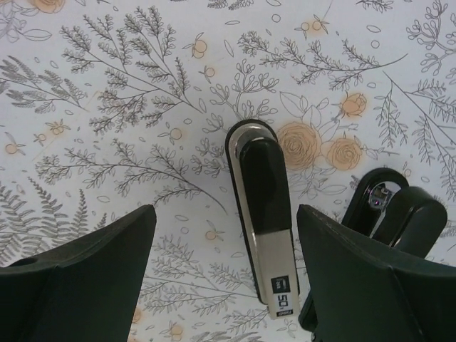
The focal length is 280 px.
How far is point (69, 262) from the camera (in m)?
0.072
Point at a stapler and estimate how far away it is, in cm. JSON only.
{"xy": [254, 151], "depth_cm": 16.6}
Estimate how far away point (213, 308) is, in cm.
25.1
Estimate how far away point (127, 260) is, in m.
0.109
